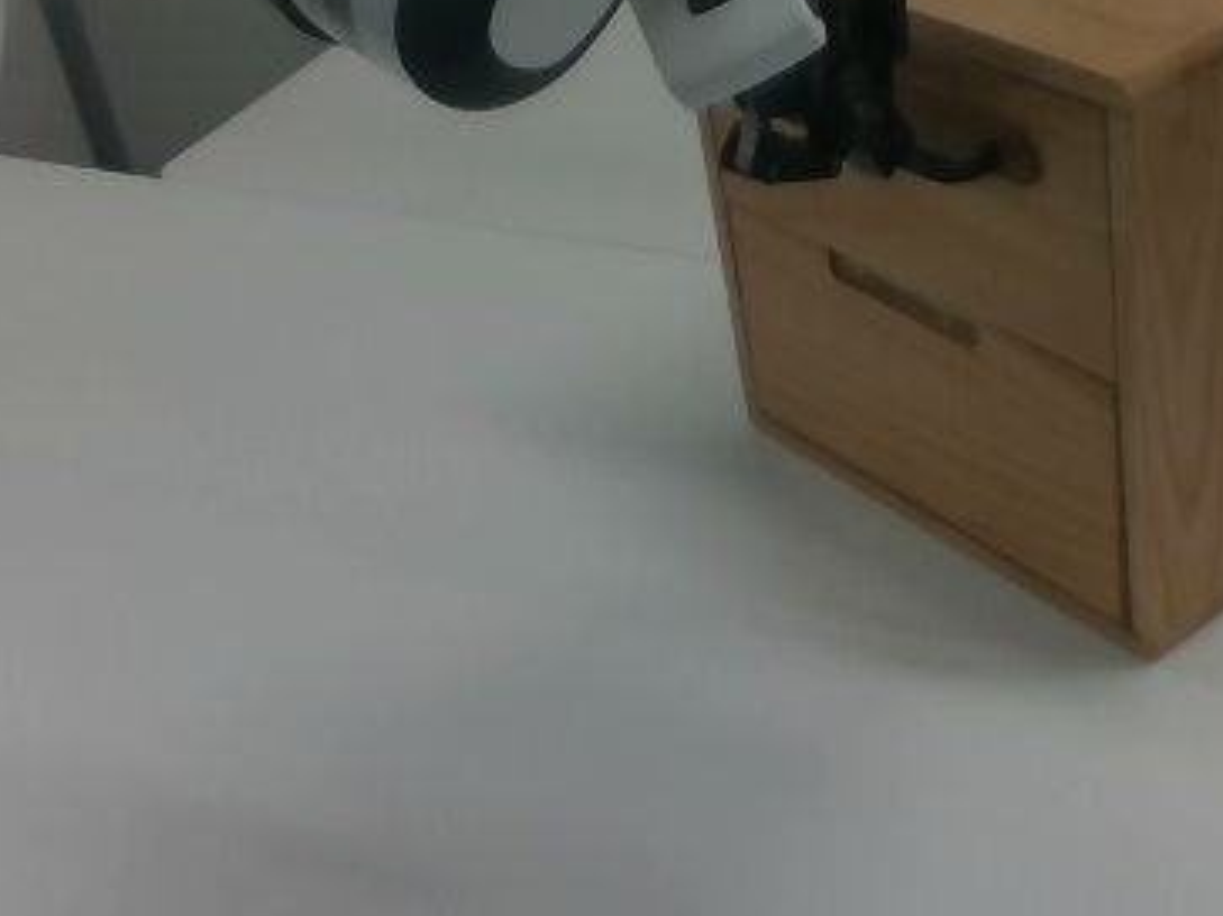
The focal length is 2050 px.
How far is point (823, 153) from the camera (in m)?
0.92
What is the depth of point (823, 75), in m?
0.89
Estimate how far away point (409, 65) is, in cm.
71.0
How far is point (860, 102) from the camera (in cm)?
96.2
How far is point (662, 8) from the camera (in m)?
0.78
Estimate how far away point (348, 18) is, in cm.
71.9
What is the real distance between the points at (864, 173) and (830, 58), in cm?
7.7
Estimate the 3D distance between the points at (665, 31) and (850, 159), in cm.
19.1
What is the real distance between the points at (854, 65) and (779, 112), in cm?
5.6
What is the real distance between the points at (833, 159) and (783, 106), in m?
0.05
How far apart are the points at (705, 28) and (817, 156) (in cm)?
15.2
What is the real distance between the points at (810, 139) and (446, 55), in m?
0.26
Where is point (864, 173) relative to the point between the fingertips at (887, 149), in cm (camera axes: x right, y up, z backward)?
-1.2, -1.3, 2.0
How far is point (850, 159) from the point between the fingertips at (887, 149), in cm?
3.5
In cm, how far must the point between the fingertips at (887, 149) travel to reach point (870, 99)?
3.6
